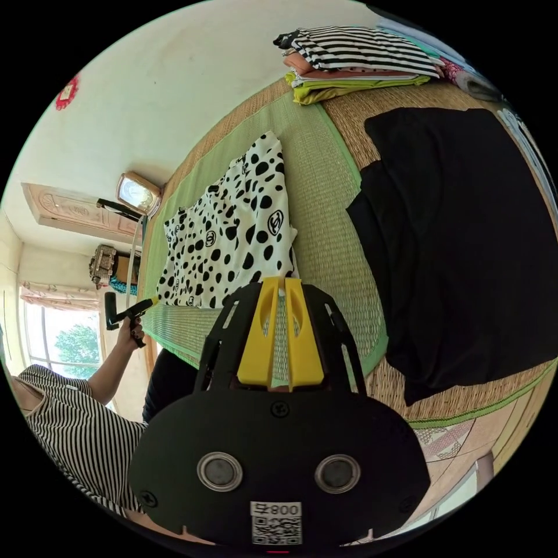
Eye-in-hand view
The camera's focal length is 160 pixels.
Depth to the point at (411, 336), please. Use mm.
I'd say 87 millimetres.
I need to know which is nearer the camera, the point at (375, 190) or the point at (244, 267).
The point at (375, 190) sits closer.
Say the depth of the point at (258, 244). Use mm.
Close to 208 millimetres.
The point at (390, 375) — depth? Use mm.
It's about 116 millimetres away.
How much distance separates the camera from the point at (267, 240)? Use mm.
200 millimetres from the camera.
